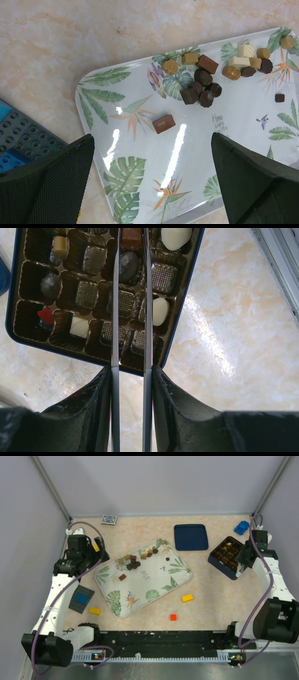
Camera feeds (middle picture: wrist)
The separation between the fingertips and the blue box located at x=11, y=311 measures 16.7 cm.
